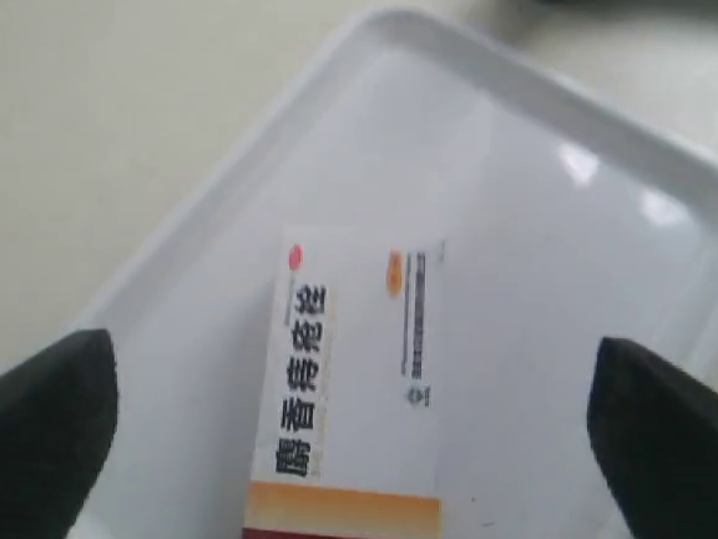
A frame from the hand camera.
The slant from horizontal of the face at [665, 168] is 12°.
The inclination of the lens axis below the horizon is 70°.
